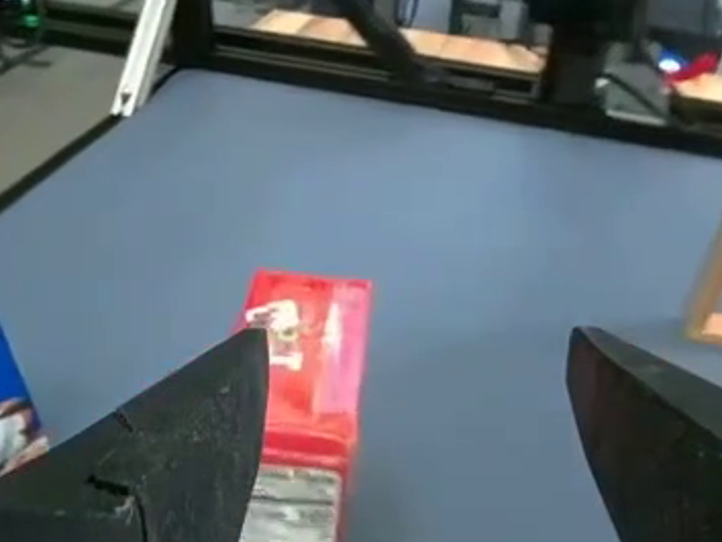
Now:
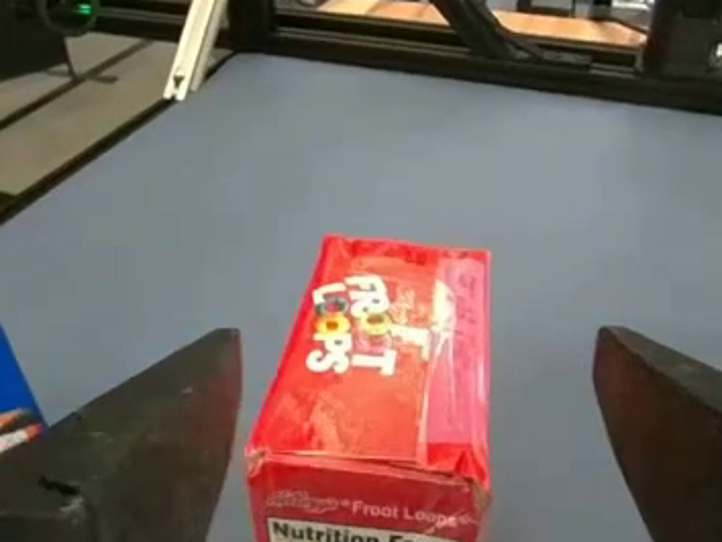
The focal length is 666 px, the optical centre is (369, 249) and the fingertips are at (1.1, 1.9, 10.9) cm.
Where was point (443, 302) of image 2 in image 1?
[334, 319]
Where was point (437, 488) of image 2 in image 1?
[324, 440]
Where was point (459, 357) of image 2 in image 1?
[342, 356]
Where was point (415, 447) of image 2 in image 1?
[311, 415]
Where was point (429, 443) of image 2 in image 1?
[320, 412]
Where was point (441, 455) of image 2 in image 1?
[328, 419]
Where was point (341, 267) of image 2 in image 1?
[266, 294]
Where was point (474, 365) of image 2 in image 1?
[352, 361]
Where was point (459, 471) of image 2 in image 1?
[339, 430]
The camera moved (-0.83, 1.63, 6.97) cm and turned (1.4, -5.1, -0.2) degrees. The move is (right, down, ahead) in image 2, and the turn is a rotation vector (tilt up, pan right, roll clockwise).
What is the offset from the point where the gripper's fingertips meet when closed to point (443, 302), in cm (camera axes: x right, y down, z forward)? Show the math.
Match in image 1: (334, 319)
Lens distortion: small
With the camera's turn undone = (334, 319) rotated by (-1.4, 5.1, 0.2) degrees = (393, 335)
Parallax in x = 393 - 443 = -50 px
Pixels from centre = 393 - 369 = 24 px
Depth = (focal length × move right - pixels from centre × move ahead) / parallax = (666 × (-0.83) - 24 × 6.97) / (-50) = (-552.78 - 167.28) / (-50) = -720.06 / (-50) = 14.4 cm
Right of the camera = (x - centre x) × depth / focal length = (443 - 369) × 14.4 / 666 = 1.6 cm
Down from the camera = (y - centre y) × depth / focal length = (302 - 249) × 14.4 / 666 = 1.1 cm
Offset = (right, down, depth) - fingertips = (1.6, 1.1, 14.4) - (1.1, 1.9, 10.9) = (0.5, -0.8, 3.5) cm
Between the fingers? no
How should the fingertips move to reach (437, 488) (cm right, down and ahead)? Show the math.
Match in image 1: (324, 440)
Lens distortion: small
With the camera's turn undone = (324, 440) rotated by (-1.4, 5.1, 0.2) degrees = (383, 457)
Parallax in x = 383 - 437 = -54 px
Pixels from centre = 383 - 369 = 14 px
Depth = (focal length × move right - pixels from centre × move ahead) / parallax = (666 × (-0.83) - 14 × 6.97) / (-54) = (-552.78 - 97.58) / (-54) = -650.36 / (-54) = 12.0 cm
Right of the camera = (x - centre x) × depth / focal length = (437 - 369) × 12.0 / 666 = 1.2 cm
Down from the camera = (y - centre y) × depth / focal length = (488 - 249) × 12.0 / 666 = 4.3 cm
Offset = (right, down, depth) - fingertips = (1.2, 4.3, 12.0) - (1.1, 1.9, 10.9) = (0.1, 2.4, 1.1) cm
Between the fingers? no
